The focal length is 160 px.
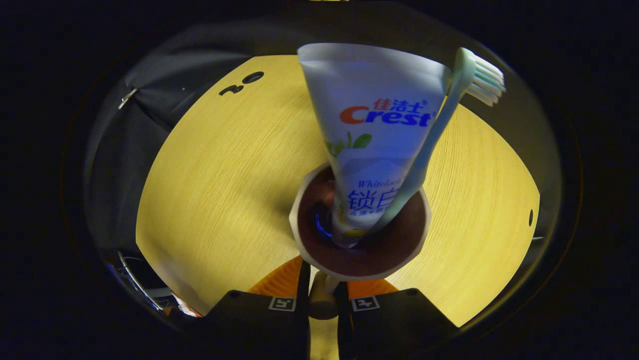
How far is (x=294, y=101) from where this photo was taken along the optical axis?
236 millimetres

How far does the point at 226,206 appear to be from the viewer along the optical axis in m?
0.197

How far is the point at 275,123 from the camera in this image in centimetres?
22.6

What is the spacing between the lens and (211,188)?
0.673 ft

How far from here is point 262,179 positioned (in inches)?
8.01

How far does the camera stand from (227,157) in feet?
0.709

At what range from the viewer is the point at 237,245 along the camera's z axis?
0.182 m

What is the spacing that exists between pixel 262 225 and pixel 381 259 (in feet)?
0.500

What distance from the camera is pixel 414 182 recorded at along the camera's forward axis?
0.065 m

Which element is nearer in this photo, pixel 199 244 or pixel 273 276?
pixel 273 276

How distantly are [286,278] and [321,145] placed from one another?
7.14 inches

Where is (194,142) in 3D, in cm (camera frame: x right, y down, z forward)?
(-24.6, -9.3, 23.1)

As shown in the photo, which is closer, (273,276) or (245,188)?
(273,276)

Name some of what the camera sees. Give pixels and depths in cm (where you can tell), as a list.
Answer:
- toothpaste (372, 125): 3.9 cm
- cup (359, 273): 7.3 cm
- toothbrush (439, 125)

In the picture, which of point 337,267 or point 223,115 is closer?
point 337,267

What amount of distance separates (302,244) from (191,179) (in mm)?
255

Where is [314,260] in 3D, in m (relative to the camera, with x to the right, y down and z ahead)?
(-0.003, 0.045, 0.075)

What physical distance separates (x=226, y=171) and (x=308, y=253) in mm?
199
